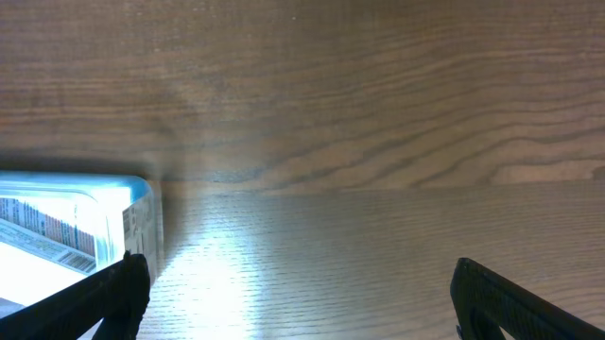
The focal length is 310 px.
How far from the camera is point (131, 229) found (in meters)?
0.253

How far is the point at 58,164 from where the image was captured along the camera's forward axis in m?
0.276

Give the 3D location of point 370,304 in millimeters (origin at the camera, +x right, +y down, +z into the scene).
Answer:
(72, 139, 311)

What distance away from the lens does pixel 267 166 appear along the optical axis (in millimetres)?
283

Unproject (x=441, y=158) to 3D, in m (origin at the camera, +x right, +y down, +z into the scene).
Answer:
(0.134, -0.010, 0.288)

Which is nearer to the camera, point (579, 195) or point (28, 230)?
point (28, 230)

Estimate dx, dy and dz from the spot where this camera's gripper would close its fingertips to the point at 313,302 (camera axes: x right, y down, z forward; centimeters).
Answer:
(1.4, 10.0, 21.4)

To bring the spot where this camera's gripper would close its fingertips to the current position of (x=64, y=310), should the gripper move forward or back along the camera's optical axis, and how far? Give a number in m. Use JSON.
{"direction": "back", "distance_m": 0.032}

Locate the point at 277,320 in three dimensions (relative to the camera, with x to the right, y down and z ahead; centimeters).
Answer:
(-2.3, 15.5, 31.0)

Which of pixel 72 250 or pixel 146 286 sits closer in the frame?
pixel 146 286

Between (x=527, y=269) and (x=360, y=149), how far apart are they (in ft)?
0.708

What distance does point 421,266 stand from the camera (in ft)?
1.005

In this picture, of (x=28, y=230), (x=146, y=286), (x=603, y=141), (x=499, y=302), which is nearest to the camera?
(x=499, y=302)

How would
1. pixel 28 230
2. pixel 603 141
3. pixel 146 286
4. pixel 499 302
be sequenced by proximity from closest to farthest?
pixel 499 302 < pixel 146 286 < pixel 28 230 < pixel 603 141

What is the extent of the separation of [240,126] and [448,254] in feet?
0.784

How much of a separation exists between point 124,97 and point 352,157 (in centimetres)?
21.0

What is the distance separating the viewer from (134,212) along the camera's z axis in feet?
0.825

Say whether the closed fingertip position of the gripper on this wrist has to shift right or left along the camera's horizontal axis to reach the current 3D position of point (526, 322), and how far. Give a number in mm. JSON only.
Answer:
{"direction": "right", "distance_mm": 49}

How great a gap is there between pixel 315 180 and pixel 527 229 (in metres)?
0.219

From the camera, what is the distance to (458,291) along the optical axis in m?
0.093

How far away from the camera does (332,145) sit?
282 millimetres

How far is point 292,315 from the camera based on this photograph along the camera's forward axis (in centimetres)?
31.0

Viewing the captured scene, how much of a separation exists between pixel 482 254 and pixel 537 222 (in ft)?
0.204

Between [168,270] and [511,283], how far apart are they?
0.966ft

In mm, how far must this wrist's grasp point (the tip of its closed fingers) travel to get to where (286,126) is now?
197

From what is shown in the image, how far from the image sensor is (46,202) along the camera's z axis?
247mm

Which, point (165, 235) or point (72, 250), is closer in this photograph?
point (72, 250)
